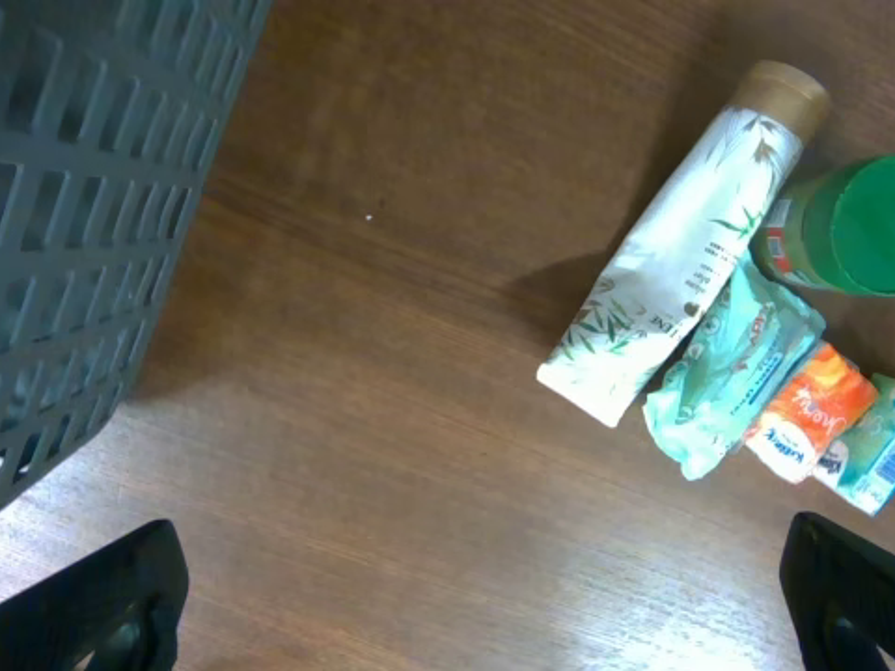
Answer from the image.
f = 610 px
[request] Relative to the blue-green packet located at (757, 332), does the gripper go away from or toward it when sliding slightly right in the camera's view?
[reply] Toward.
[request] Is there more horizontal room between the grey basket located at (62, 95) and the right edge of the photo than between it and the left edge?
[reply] Yes.
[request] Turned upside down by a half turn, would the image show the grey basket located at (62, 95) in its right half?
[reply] Yes.
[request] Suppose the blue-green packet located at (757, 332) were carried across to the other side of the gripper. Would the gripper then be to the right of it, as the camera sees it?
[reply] Yes.
